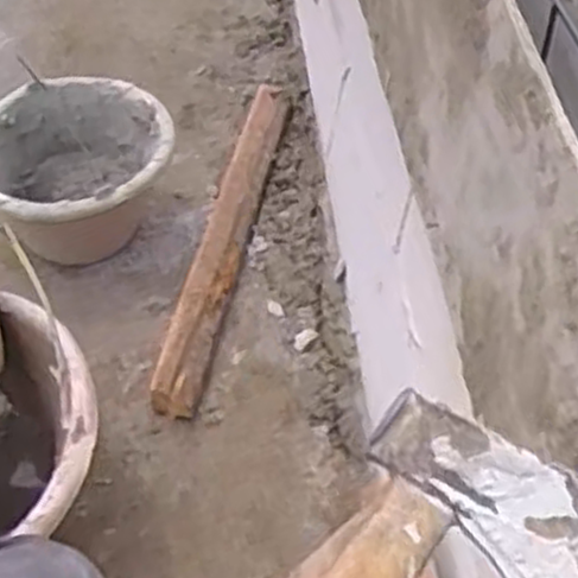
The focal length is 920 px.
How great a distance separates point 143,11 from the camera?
1.634 metres

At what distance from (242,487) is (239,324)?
8.45 inches

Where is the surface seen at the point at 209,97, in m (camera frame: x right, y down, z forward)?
(-0.127, -0.305, 1.438)

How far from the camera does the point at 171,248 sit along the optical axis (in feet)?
4.021

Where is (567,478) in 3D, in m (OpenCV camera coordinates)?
(0.100, 0.067, 0.358)

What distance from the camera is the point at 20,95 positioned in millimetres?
1144

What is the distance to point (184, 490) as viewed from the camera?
101.0 centimetres

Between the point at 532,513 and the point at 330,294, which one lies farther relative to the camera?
the point at 330,294

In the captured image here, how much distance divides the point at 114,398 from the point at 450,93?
0.549 m

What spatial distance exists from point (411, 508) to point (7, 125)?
92.5 centimetres

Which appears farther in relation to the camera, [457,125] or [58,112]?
[58,112]

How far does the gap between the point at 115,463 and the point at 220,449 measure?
11.7 cm

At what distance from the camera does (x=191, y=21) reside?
1611mm

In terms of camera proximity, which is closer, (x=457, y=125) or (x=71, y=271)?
(x=457, y=125)

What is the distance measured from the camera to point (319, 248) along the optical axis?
1.227m

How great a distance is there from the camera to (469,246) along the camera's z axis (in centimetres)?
68.9

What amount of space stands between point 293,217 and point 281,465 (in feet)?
1.210

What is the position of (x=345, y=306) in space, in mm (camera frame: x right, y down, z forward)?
(68, 20, 1157)

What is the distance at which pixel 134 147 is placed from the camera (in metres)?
1.200

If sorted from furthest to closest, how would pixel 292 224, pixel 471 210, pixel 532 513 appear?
pixel 292 224, pixel 471 210, pixel 532 513

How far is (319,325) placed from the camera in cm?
115.8

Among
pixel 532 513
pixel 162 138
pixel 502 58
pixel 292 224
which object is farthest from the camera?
pixel 292 224

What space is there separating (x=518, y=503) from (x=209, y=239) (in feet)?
2.868
